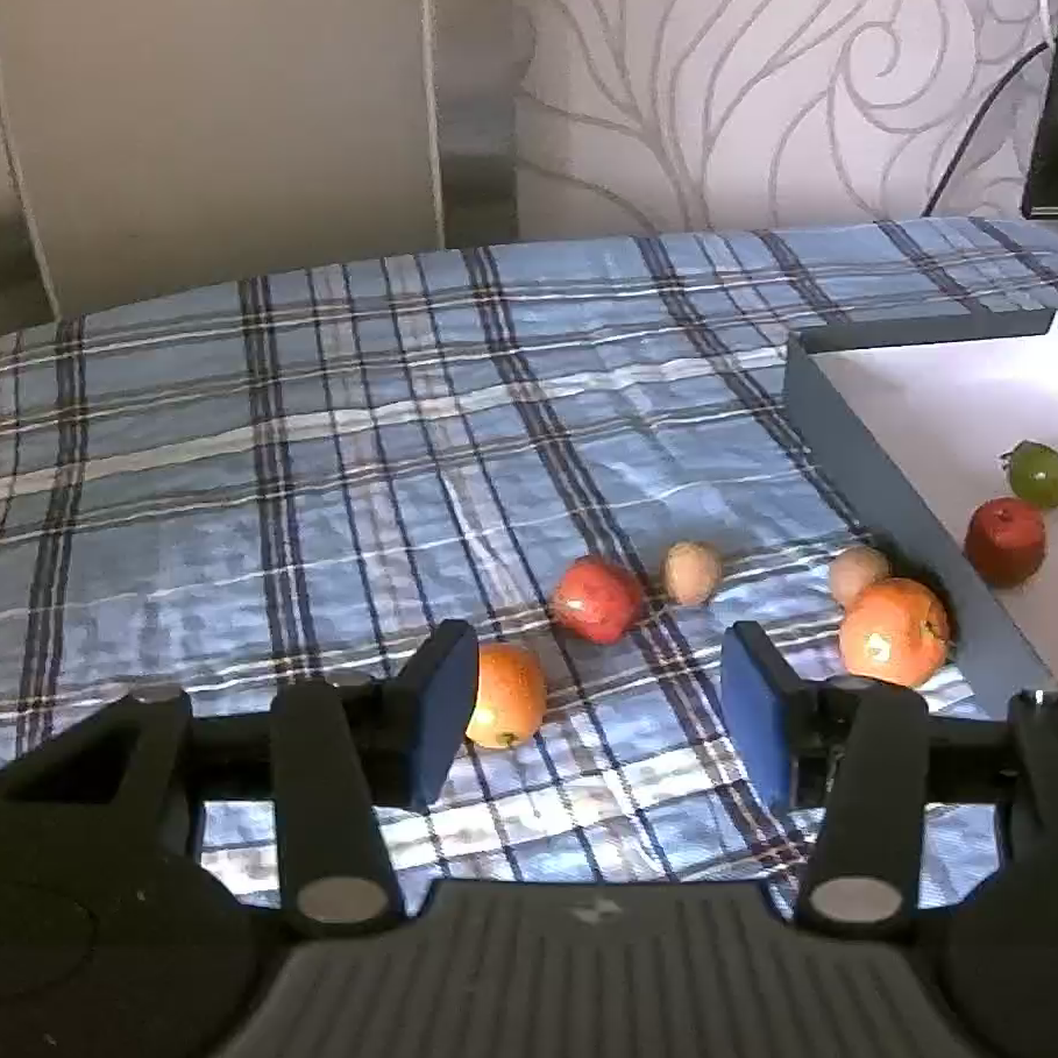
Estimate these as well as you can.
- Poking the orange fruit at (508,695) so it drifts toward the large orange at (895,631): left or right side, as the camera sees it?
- Left.
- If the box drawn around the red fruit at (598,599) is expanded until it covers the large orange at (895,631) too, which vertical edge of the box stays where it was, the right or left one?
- Left.
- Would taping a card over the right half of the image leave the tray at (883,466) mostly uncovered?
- No.
